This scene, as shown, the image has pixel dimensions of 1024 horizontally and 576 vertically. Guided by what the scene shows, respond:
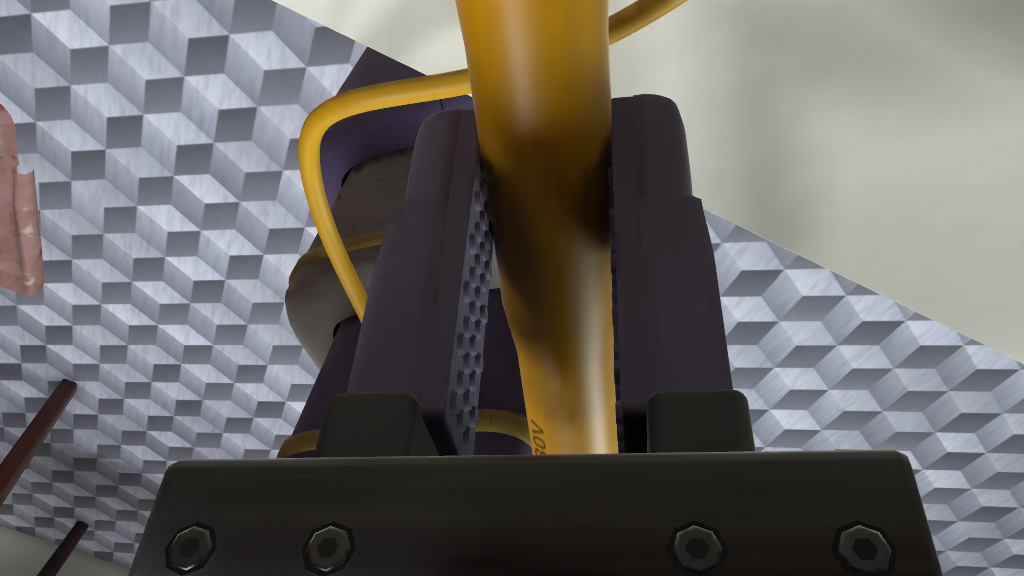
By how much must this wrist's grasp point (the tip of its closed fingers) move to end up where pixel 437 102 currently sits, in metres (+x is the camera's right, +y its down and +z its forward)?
(-0.054, -0.095, 0.378)

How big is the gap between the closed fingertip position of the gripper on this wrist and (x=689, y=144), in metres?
0.102

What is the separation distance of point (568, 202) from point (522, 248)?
0.41 inches

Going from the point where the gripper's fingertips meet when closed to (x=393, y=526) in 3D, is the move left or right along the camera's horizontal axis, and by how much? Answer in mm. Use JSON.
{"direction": "left", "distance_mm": 17}

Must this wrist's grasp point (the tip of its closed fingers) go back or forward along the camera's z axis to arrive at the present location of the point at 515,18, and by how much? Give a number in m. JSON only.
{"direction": "back", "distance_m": 0.027}

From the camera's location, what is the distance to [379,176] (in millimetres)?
514

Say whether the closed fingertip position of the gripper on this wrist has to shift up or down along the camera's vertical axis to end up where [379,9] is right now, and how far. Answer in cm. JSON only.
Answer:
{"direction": "up", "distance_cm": 4.9}

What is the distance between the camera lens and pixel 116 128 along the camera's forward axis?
119.9cm

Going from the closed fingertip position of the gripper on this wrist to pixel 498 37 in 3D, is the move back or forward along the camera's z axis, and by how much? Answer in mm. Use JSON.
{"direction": "back", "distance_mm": 25}

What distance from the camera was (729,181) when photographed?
22.5 centimetres

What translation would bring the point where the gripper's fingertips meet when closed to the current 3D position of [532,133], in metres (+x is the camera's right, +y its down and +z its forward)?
(-0.004, 0.002, -0.020)

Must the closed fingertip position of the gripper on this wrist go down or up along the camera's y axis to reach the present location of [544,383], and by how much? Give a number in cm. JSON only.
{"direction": "down", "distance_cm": 4.0}

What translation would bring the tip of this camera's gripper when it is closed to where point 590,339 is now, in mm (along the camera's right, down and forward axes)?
(6, 32, -2)

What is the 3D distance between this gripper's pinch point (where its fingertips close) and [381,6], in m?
0.100

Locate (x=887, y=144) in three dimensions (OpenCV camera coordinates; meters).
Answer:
(0.100, -0.038, 0.210)

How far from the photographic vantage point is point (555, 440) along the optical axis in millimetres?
137

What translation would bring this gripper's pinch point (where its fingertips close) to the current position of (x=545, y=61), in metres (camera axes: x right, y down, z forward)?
(-0.002, -0.006, -0.025)

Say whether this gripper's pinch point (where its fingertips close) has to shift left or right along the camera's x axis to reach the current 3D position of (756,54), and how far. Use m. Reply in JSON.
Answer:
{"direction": "right", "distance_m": 0.055}

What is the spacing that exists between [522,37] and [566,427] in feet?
0.215
